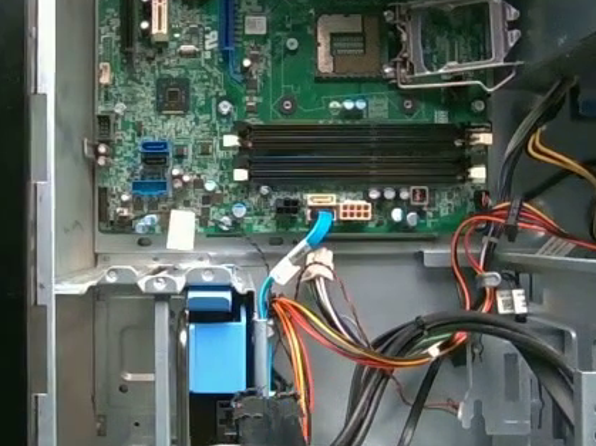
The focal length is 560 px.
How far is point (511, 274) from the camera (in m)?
0.316
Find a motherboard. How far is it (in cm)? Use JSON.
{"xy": [303, 37], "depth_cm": 35.6}
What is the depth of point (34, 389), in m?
0.201
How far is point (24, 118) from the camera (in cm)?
19.9
